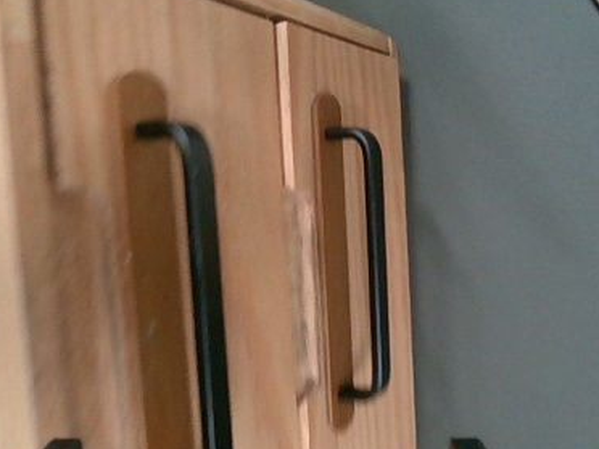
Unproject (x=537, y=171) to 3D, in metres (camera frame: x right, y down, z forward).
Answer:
(0.165, -0.037, 0.430)

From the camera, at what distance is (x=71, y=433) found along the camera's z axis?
21.3 cm

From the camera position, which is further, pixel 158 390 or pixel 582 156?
pixel 582 156

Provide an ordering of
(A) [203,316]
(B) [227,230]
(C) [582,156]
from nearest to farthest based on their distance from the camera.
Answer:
(A) [203,316] < (B) [227,230] < (C) [582,156]

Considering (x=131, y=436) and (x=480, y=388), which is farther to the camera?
(x=480, y=388)

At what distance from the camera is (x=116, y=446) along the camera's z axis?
228 mm

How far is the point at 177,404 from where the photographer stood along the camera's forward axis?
25.3 cm

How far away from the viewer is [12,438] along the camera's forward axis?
0.679ft

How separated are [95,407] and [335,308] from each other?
0.169 metres

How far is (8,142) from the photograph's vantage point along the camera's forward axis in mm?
202

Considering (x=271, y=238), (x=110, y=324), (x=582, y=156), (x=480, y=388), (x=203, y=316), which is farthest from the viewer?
(x=480, y=388)

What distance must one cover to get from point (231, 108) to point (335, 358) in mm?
157

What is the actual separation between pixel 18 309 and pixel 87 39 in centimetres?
10.3

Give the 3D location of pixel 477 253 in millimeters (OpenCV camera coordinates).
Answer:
(131, 21, 458)

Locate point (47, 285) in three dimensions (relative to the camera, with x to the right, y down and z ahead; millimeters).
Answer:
(-86, 21, 211)

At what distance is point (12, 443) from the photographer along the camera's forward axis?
0.207m

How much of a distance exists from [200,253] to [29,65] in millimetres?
92

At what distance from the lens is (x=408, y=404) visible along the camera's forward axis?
1.503 feet

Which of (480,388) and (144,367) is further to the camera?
(480,388)

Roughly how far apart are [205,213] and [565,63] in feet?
0.951

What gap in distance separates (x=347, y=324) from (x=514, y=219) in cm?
15.7

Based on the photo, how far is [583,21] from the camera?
0.406m

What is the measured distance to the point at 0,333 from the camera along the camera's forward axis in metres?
0.208
